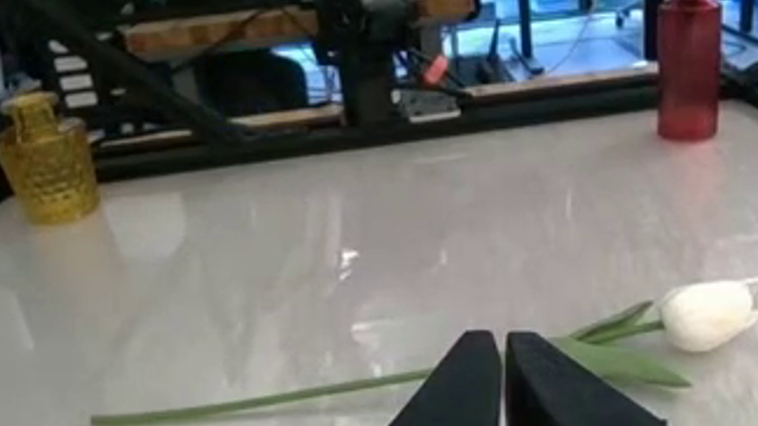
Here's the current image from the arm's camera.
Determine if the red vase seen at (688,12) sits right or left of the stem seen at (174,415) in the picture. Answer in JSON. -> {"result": "right"}
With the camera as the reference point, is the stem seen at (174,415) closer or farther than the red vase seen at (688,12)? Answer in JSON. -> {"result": "closer"}
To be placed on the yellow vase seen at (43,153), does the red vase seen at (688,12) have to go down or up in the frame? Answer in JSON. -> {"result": "down"}
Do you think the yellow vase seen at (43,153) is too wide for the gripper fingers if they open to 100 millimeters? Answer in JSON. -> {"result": false}
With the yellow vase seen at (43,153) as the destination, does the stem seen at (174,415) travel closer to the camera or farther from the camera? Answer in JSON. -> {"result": "farther"}
